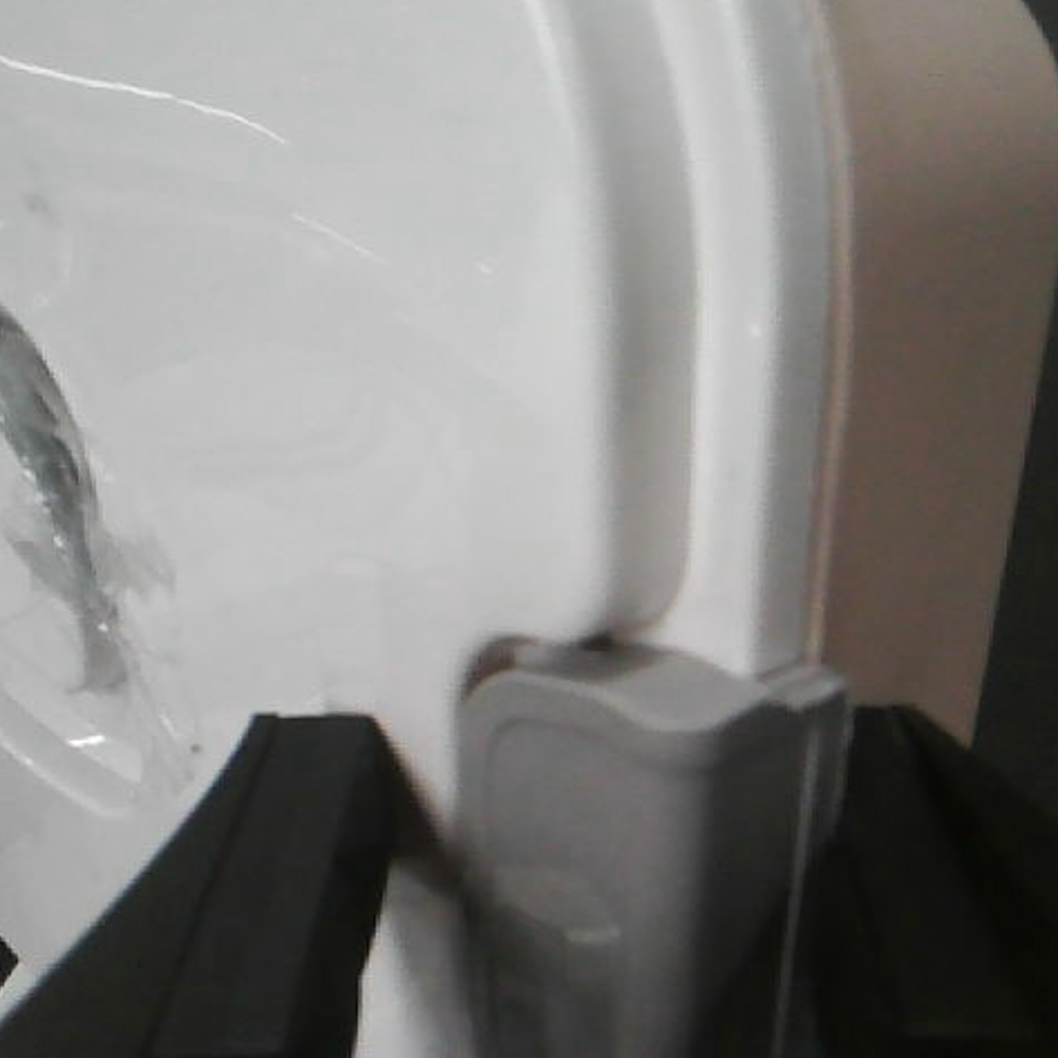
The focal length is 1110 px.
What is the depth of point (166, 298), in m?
0.124
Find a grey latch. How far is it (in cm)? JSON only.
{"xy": [652, 799], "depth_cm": 8.3}
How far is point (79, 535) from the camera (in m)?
0.155
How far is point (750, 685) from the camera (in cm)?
8.8
